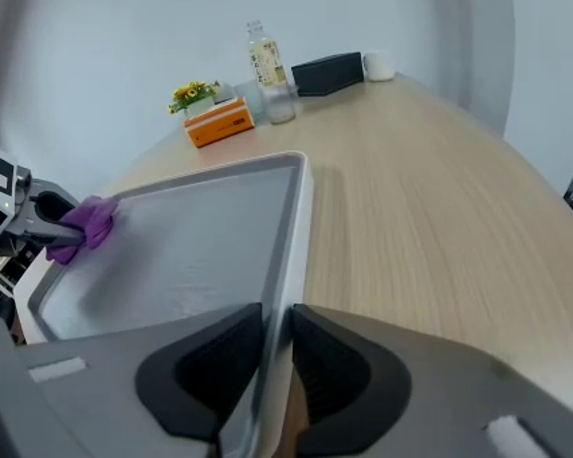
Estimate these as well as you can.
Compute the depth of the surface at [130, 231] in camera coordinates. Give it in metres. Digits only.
0.208
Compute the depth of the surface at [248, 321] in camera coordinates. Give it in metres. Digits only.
0.092
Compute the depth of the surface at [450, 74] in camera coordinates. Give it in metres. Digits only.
0.522
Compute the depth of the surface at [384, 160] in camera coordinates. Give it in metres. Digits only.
0.212
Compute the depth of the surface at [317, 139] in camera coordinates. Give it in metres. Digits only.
0.302
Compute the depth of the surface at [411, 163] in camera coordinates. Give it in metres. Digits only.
0.195
